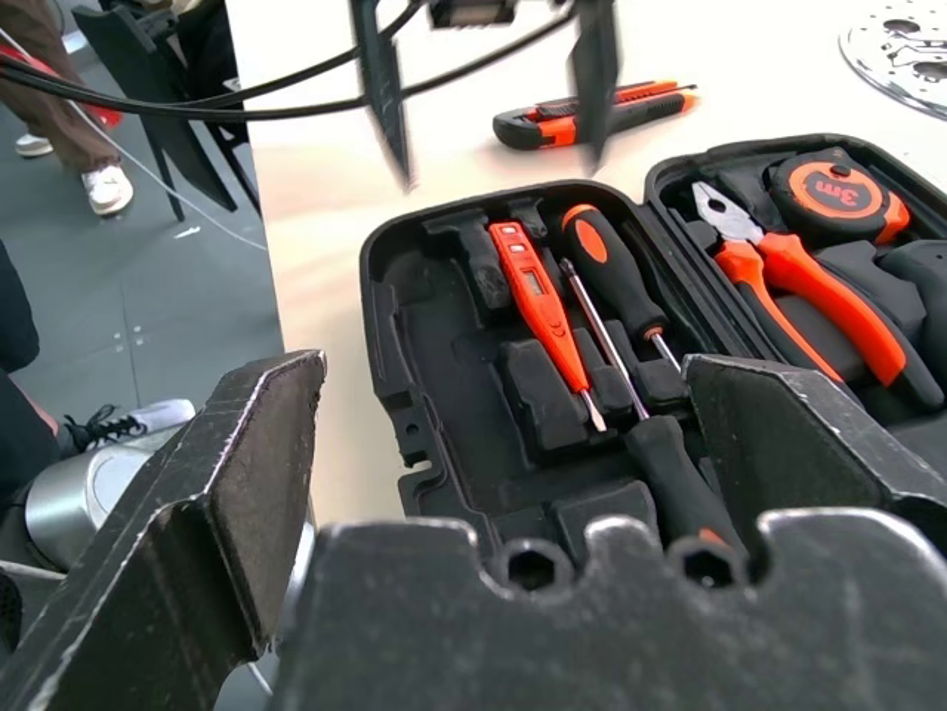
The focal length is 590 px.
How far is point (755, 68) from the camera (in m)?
0.425
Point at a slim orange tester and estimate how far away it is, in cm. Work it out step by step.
Position in the image: (533, 289)
Edges: (534, 334), (566, 318)
Apparent size = sqrt((566 - 534)^2 + (334 - 318)^2) = 36 px
Real size: about 1.5 cm
Distance = focal length * real size / apparent size = 590 * 1.5 / 36 = 24.6 cm
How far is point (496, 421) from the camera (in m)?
0.241
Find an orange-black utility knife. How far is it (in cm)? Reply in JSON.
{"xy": [557, 131], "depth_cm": 36.0}
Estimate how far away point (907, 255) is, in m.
0.264
